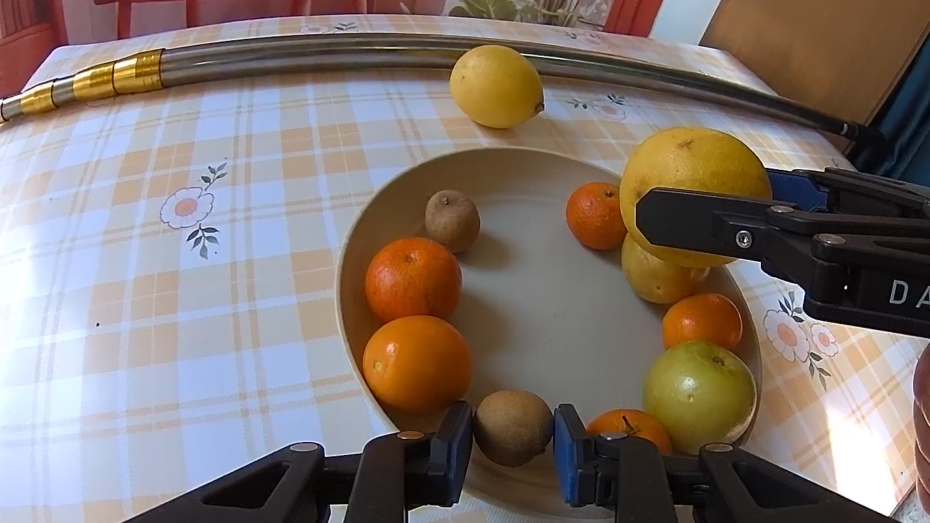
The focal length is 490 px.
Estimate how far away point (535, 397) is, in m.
0.144
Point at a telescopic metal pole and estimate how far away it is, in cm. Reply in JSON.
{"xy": [292, 55], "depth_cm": 29.2}
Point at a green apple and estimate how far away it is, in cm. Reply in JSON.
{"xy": [698, 393], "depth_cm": 17.0}
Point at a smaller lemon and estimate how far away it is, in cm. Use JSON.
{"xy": [496, 86], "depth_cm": 28.2}
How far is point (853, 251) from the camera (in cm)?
9.4
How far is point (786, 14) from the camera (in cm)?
57.3
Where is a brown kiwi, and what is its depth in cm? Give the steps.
Pixel: (514, 428)
Opposite edges: (513, 389), (513, 467)
Apparent span = 467 − 389 = 78 px
Real span ≈ 2.3 cm
Distance from the camera = focal length × real span ÷ apparent span = 490 × 2.3 ÷ 78 = 14.4 cm
